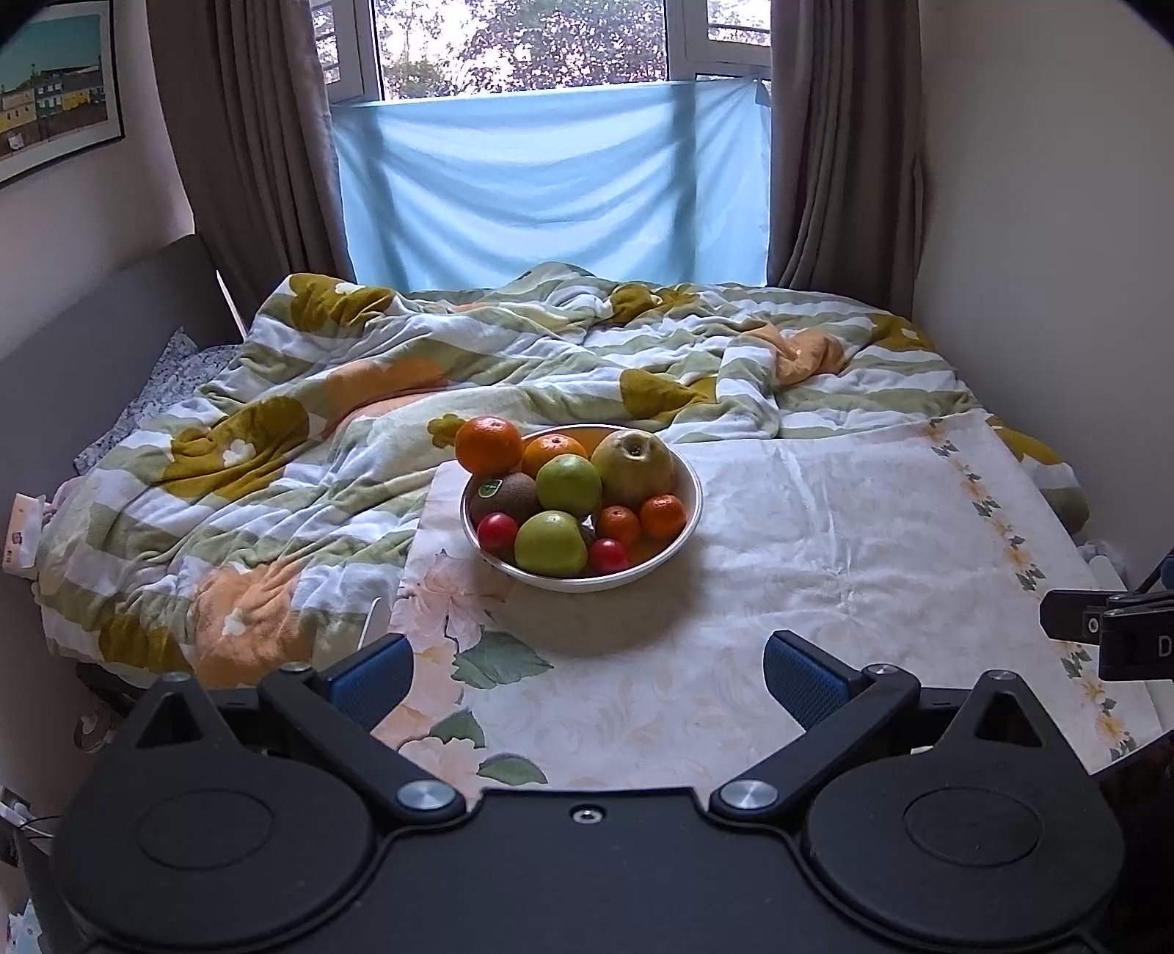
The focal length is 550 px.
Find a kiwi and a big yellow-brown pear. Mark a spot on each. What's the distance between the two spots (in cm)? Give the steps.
Kiwi: pixel (507, 495), depth ~ 42.3 cm
Big yellow-brown pear: pixel (632, 461), depth ~ 42.8 cm
Gap in the image plane ~ 10.1 cm
Depth gap = 42.8 - 42.3 = 0.5 cm
Total distance = sqrt(gap in the image plane**2 + depth gap**2) = sqrt(10.1**2 + 0.5**2) = 10.1 cm
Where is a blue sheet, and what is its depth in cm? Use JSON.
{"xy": [551, 183], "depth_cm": 137.5}
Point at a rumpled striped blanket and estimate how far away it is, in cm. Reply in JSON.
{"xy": [308, 456], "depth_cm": 90.2}
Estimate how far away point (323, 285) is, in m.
1.05
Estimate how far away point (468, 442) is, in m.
0.44
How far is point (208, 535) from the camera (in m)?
0.73
